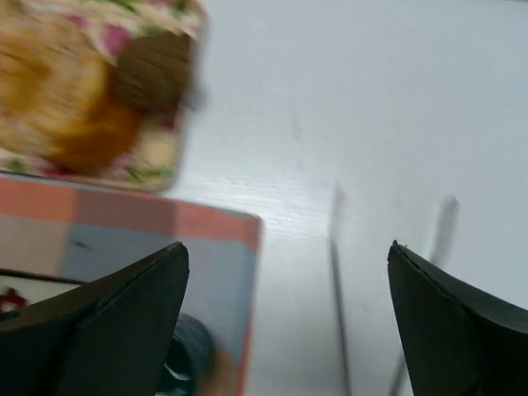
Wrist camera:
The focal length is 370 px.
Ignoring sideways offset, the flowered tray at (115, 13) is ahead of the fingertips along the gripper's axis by 12.9 inches.
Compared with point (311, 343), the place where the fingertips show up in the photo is higher.
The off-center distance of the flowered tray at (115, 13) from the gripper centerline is 7.8 inches to the left.
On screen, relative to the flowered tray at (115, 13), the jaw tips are lower.
